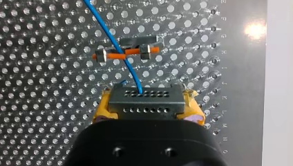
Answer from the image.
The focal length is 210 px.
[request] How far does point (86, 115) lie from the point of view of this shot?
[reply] 32.5 cm
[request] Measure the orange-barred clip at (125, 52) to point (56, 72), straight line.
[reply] 22.6 cm
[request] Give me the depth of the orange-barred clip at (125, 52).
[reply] 12.3 cm
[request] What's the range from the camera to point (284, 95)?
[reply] 27.6 cm
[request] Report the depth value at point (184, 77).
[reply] 28.6 cm
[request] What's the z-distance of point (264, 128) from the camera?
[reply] 28.9 cm
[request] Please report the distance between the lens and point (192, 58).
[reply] 27.7 cm
